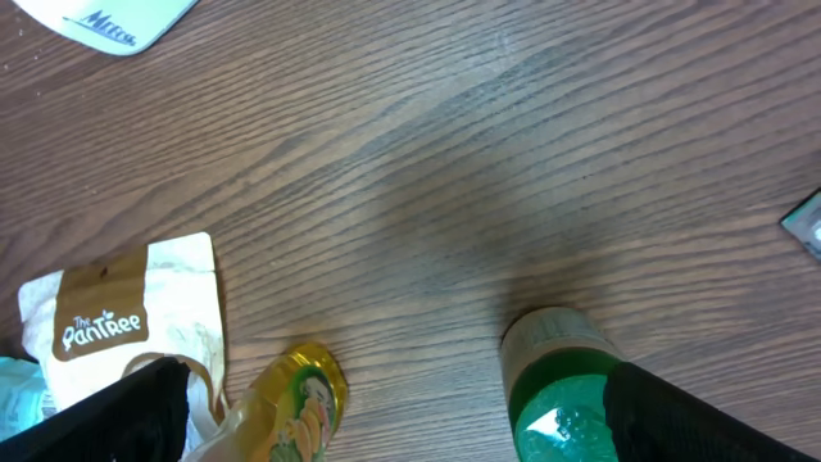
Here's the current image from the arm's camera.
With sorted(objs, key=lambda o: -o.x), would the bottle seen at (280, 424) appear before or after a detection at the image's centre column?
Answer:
After
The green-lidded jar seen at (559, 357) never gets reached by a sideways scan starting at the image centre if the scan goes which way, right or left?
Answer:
Left
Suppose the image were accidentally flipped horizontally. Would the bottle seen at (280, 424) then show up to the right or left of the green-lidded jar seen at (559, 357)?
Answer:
Right
